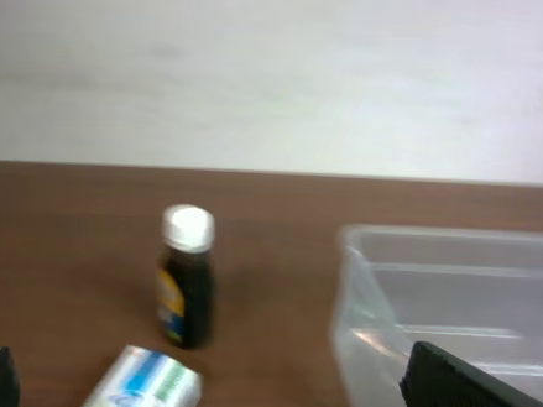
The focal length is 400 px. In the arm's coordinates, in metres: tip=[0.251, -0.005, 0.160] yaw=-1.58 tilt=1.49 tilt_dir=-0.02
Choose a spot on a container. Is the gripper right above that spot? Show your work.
Container: at (499, 295)
Going straight down, the gripper lands: below the picture
Gap right in the picture ≈ 0.241 m
Gap up in the picture ≈ 0.185 m
Picture right, in the arm's axes = (cos(yaw), sin(yaw)) = (cos(-1.58), sin(-1.58)) = (-0.009, -1.000)
Picture up, in the arm's axes = (-sin(yaw), cos(yaw)) = (1.000, -0.009)
Move = gap right * picture right + gap up * picture up = 0.241 * (-0.009, -1.000) + 0.185 * (1.000, -0.009) = (0.183, -0.243) m
Target = tip + move = (0.251, -0.005) + (0.183, -0.243) = (0.434, -0.248) m
Length of the move = sqrt(0.183^2 + (-0.243)^2) = 0.304 m
Lined up (within 0.02 m)? 0.304 >= 0.02, so no
